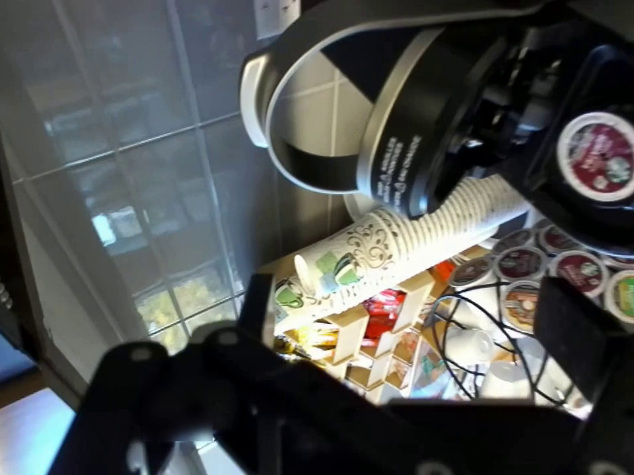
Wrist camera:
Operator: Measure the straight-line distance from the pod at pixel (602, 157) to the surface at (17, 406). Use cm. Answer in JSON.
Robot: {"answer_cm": 33.6}
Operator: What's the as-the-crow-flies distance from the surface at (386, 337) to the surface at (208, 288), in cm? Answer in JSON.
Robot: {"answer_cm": 38.3}
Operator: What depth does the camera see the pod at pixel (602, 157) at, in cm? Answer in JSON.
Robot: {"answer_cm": 22.8}
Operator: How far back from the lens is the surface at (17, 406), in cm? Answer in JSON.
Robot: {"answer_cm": 27.5}
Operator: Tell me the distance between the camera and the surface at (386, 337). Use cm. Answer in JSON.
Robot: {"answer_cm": 101.3}
